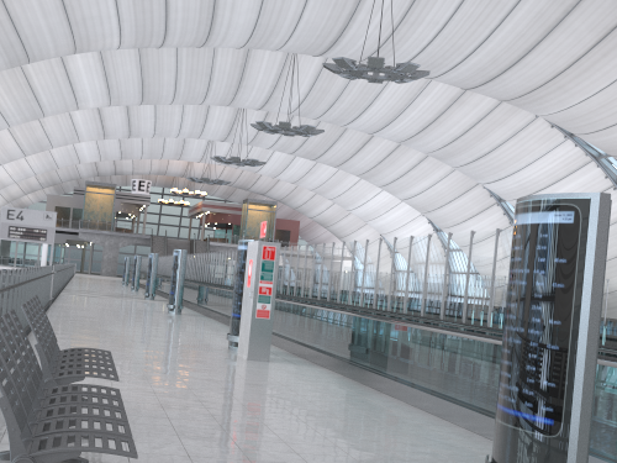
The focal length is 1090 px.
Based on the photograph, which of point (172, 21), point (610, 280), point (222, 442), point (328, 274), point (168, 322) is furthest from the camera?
point (172, 21)

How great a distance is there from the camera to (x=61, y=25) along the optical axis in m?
44.6

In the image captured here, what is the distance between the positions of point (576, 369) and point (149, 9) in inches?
1599

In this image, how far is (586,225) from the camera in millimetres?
6073

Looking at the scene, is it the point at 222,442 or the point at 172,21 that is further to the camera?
the point at 172,21

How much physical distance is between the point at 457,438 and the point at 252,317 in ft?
23.8

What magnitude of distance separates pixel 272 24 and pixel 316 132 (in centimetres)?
1217

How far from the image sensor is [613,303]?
37.1 ft

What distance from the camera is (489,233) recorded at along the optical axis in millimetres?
14949

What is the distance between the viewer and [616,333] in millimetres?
11170

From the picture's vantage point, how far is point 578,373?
602 centimetres

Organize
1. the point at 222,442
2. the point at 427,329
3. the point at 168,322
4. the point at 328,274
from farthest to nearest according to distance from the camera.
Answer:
the point at 168,322
the point at 328,274
the point at 427,329
the point at 222,442

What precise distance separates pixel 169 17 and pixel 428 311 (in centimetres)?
3111

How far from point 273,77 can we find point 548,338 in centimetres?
5796

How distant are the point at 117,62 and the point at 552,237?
56534 millimetres

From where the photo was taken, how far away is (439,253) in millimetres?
16908

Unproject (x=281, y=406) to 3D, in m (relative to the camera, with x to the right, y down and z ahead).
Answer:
(-0.26, 1.73, 10.77)

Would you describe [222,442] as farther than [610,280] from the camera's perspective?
No

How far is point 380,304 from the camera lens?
19.9 m

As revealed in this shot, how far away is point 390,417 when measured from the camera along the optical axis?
10753mm

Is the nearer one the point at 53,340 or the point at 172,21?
the point at 53,340

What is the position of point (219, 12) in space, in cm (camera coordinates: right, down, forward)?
(-372, -905, 4552)

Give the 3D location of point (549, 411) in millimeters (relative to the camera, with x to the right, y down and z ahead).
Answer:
(1345, 1006, 6137)
